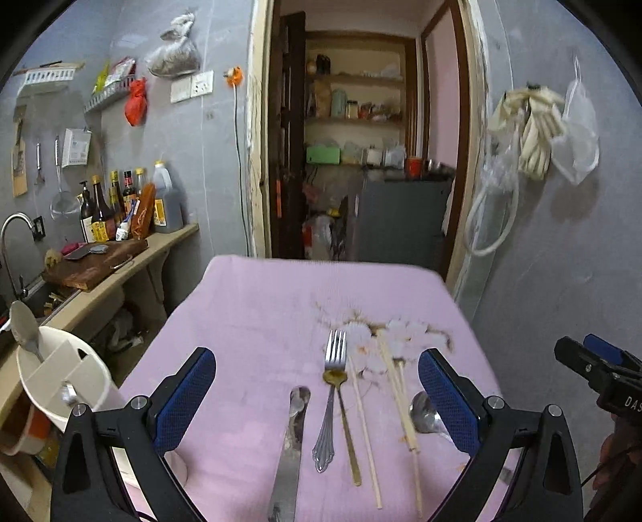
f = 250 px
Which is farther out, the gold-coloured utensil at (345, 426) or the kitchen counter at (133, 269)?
the kitchen counter
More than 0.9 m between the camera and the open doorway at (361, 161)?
yes
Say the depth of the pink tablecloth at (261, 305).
about 39.4 cm
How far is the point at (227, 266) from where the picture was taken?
about 48.7 cm
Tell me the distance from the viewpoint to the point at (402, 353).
about 30.6 cm
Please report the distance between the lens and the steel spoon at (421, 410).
about 22.2 cm
